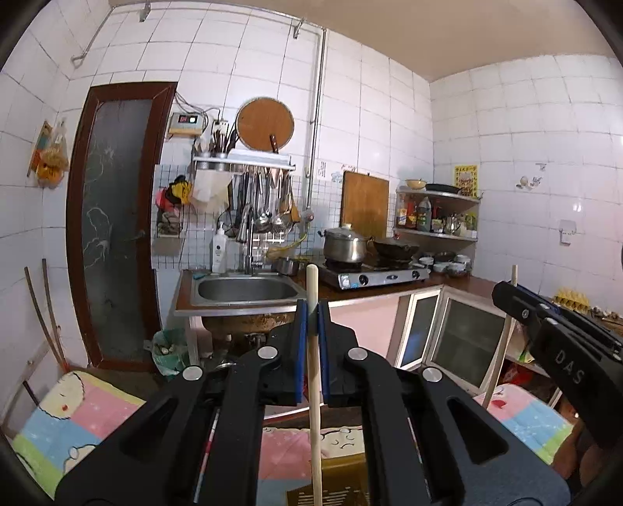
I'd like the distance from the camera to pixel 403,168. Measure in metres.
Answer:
1.879
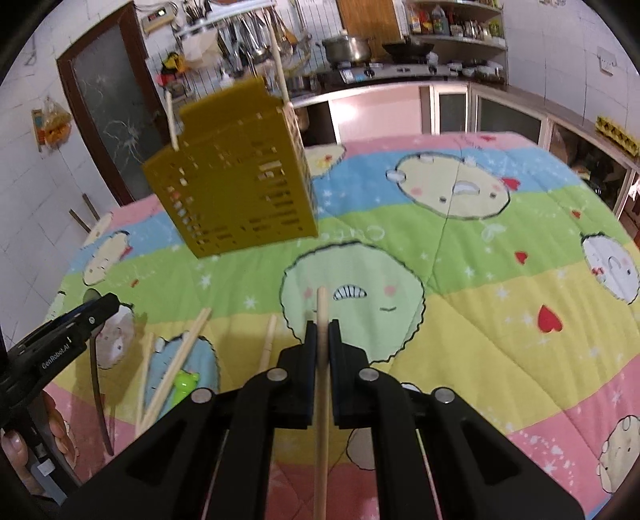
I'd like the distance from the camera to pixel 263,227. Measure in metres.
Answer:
0.242
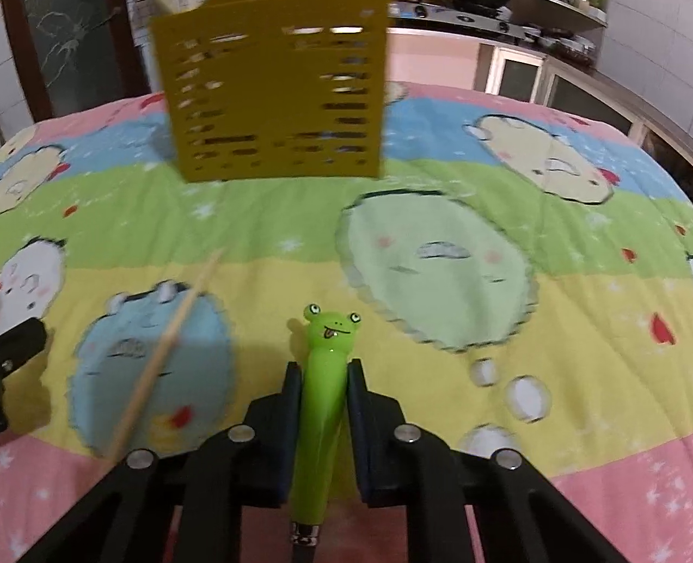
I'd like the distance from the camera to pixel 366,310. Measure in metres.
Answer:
0.157
